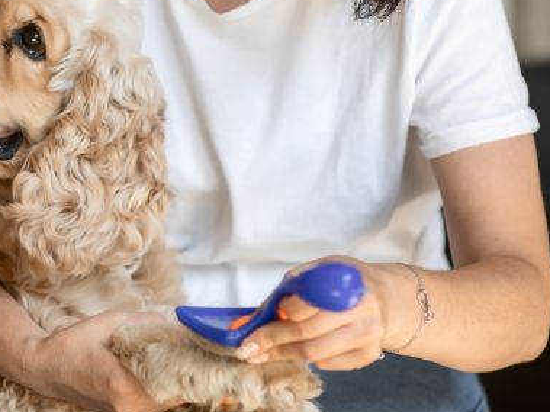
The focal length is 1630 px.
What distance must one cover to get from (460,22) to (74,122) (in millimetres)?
363

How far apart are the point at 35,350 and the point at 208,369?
0.71ft

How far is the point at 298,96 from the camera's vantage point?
154 cm

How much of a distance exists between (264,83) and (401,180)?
0.17m

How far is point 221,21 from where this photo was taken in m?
1.53

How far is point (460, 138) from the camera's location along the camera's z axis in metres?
1.47

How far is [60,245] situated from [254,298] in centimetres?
23

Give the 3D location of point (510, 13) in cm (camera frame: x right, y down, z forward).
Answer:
(56, -46, 394)

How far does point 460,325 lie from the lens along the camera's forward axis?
4.33 ft

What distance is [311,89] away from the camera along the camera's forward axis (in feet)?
5.04

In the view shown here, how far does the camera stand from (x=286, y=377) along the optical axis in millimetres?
1252

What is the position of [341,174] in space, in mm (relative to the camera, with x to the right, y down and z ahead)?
(63, -30, 1551)

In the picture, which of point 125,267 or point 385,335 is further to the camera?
point 125,267

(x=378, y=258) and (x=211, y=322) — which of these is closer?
(x=211, y=322)

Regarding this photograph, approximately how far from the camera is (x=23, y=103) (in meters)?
1.44

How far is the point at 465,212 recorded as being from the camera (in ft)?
4.80

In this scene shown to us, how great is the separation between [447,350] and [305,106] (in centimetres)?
32

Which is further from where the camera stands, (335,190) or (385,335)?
(335,190)

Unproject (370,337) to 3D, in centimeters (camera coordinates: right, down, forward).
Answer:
(7, 10, 120)

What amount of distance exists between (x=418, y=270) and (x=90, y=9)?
412mm

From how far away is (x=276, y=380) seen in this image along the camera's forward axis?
1249mm
